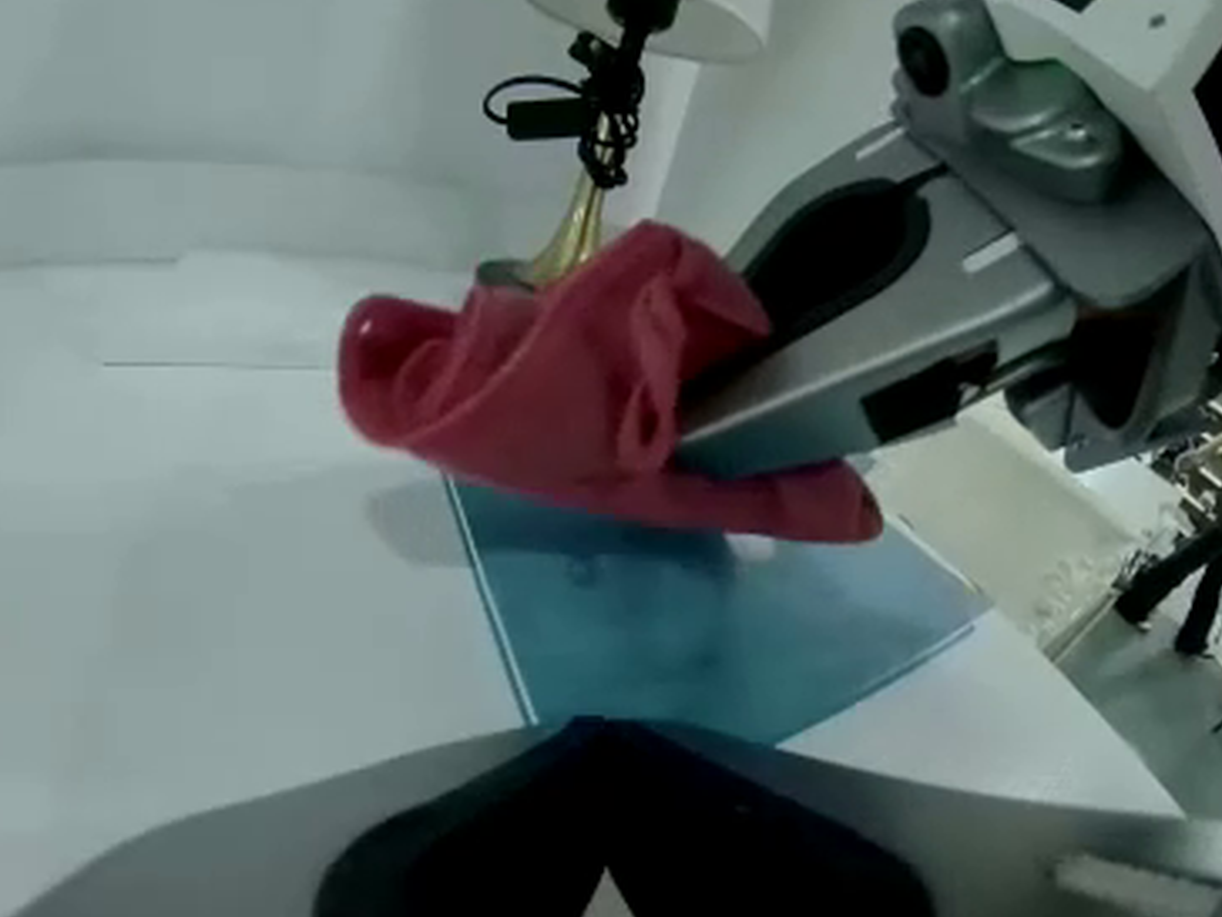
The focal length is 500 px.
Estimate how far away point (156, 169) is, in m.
0.27
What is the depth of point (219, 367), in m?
0.20
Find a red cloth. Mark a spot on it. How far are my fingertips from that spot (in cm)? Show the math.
Where the fingertips would meet: pixel (626, 711), depth ≈ 11.0 cm
Red cloth: pixel (545, 394), depth ≈ 10.7 cm
Ahead = object depth − fingertip depth = 10.7 − 11.0 = -0.3 cm
Right of the fingertips ≈ -1.8 cm
Down from the fingertips ≈ -7.1 cm
Distance = √(ahead² + right² + down²) = √((-0.3)² + (-1.8)² + (-7.1)²) = 7.3 cm
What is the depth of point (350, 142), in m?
0.34
